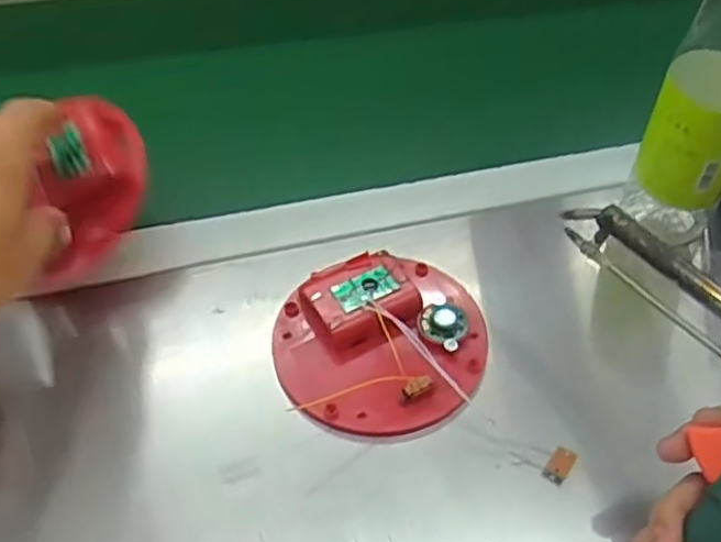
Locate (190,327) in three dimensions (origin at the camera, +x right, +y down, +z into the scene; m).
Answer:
(-0.098, 0.034, 0.448)

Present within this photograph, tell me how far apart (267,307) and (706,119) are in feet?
0.930

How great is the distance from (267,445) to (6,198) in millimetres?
170

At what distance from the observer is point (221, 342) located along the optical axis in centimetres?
44.0

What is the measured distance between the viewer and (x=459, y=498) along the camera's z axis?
0.368 meters

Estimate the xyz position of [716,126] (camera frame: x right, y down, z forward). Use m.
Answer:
(0.208, -0.084, 0.405)

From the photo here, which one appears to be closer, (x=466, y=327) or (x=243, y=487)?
(x=243, y=487)

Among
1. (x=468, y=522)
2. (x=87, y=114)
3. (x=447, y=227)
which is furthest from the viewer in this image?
(x=447, y=227)

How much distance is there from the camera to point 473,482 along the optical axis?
1.226ft

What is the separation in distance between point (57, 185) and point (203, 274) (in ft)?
0.305

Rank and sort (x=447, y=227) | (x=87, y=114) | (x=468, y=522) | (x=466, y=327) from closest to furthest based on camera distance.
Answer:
(x=468, y=522)
(x=466, y=327)
(x=87, y=114)
(x=447, y=227)

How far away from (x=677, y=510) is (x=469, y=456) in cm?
11.9

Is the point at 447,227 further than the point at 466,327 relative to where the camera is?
Yes

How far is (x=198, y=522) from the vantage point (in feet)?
1.173

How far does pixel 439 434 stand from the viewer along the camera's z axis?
0.393 metres

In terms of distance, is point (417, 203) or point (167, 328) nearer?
point (167, 328)

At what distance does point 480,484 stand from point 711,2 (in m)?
0.292

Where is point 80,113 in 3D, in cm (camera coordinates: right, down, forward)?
(-16.2, -9.2, 46.9)

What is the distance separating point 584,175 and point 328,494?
0.969 ft

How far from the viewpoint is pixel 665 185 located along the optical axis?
44.1 centimetres

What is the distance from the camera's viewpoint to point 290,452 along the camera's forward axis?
385 mm

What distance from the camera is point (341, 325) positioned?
0.416m

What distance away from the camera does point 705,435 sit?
0.996 feet
